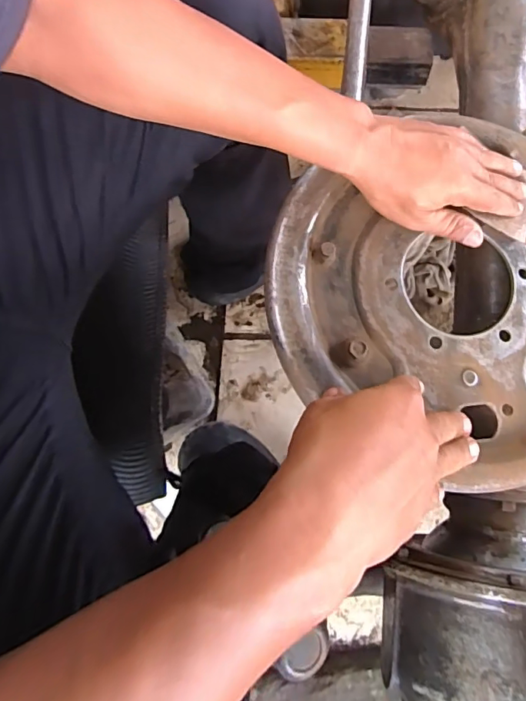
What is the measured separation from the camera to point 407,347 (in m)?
0.355

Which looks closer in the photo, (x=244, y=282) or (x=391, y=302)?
(x=391, y=302)

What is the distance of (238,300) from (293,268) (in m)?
0.400

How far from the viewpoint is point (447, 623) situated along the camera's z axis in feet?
1.159

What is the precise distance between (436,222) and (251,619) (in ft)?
0.891

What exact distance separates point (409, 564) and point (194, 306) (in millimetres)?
503

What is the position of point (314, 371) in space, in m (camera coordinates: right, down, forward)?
(0.042, 0.009, 0.346)

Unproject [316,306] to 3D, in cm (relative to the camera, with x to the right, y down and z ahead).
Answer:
(4.6, -3.9, 36.9)

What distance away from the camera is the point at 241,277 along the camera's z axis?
0.669 m

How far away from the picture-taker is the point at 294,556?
0.699 ft

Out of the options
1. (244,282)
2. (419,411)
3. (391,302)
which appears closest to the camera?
(419,411)

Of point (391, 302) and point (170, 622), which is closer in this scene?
point (170, 622)

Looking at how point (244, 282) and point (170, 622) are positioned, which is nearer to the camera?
point (170, 622)

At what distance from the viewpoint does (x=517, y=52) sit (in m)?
0.376

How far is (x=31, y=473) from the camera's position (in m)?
0.372

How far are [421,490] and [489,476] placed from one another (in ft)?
0.348

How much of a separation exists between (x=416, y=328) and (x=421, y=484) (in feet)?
0.458

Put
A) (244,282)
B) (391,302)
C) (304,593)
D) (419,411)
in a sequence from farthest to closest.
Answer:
1. (244,282)
2. (391,302)
3. (419,411)
4. (304,593)

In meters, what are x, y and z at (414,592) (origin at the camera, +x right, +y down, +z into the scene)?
(0.120, 0.169, 0.378)

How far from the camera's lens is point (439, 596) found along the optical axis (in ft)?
1.175

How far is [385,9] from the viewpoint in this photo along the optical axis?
2.087ft

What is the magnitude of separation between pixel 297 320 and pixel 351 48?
0.911 feet

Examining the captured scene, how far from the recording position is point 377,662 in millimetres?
686
